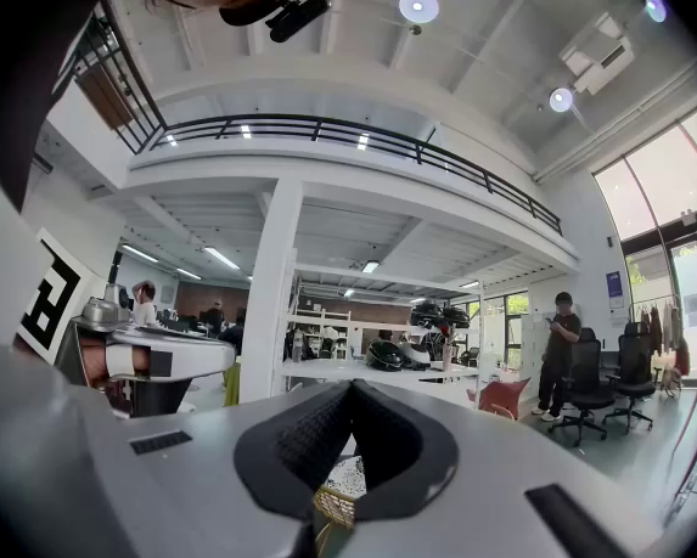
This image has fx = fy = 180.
**Can you see whether point x=453, y=373 or point x=432, y=342 is farther from the camera?**
point x=432, y=342

**Where along the depth axis is point x=302, y=372, counting from the camera, in m?**
It's roughly 1.24 meters from the lens.

**Say the depth of point x=292, y=271. Answer in m.**
It's roughly 1.35 meters from the lens.

**Please give distance of point x=355, y=370 from point x=453, y=373. Answer in m.**
They're about 0.87 meters apart.

**What's the range from the camera to point x=355, y=370, in m?**
Somewhere near 1.37 meters.

**What is the depth value of point x=419, y=330, in m?**
Somewhere near 1.41 meters.

